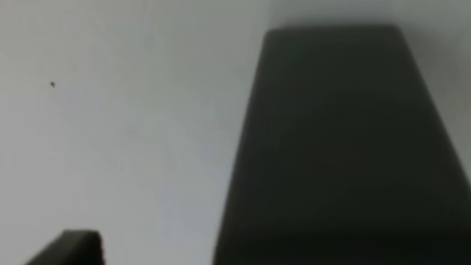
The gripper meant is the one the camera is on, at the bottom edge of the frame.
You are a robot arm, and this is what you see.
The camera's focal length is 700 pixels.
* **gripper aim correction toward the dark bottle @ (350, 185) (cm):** right by 0.4, up by 2.7
